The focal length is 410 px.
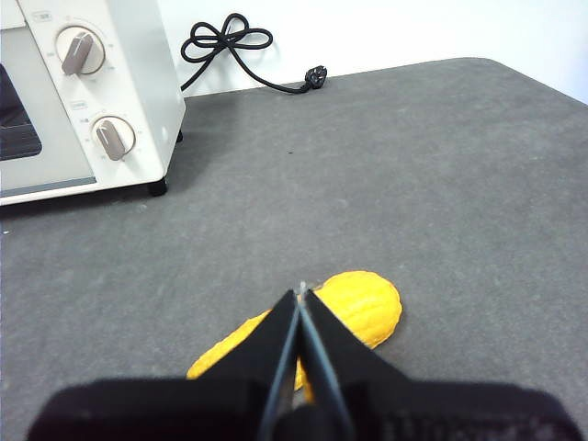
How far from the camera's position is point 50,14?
1.042ft

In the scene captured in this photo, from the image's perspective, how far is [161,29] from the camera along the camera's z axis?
0.50m

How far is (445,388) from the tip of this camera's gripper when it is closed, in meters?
0.08

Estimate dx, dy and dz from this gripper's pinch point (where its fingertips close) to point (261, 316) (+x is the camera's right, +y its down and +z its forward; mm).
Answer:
(-23, 30, 102)

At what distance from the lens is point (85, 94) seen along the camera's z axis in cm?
35.2

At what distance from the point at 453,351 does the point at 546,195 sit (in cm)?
20.6

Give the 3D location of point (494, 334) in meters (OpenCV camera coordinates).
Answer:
(0.119, 0.071, 0.256)

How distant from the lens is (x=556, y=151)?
17.28 inches

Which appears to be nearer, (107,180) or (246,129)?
(107,180)

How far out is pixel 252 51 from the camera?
705 millimetres

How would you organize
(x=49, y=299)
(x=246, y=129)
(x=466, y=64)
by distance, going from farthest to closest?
(x=466, y=64) → (x=246, y=129) → (x=49, y=299)

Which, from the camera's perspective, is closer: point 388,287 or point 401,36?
point 388,287

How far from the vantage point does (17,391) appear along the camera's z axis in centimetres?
25.1

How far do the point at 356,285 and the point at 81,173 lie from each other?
296 millimetres

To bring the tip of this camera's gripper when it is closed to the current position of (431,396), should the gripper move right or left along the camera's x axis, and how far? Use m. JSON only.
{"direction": "right", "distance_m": 0.017}

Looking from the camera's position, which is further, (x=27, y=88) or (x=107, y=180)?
(x=107, y=180)

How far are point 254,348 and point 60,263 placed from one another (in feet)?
1.08

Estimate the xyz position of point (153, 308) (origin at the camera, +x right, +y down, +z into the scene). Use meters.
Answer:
(-0.107, 0.065, 0.300)

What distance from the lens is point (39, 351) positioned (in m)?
0.28

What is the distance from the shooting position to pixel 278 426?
0.297 feet

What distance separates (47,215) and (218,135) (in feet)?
0.76

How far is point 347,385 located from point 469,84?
0.66 meters

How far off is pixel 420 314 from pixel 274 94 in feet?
1.68

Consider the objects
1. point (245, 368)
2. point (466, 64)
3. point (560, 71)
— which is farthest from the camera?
point (560, 71)

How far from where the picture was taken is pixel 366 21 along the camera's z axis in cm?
70.3

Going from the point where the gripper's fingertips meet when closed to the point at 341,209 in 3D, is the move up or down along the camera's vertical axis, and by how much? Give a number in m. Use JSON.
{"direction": "up", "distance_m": 0.034}

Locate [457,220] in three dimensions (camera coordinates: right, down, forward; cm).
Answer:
(13.4, 0.1, 35.5)
